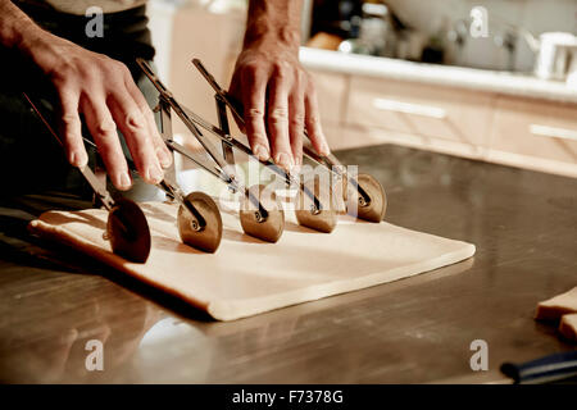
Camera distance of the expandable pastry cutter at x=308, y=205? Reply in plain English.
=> The expandable pastry cutter at x=308, y=205 lies at roughly 97.2 centimeters from the camera.
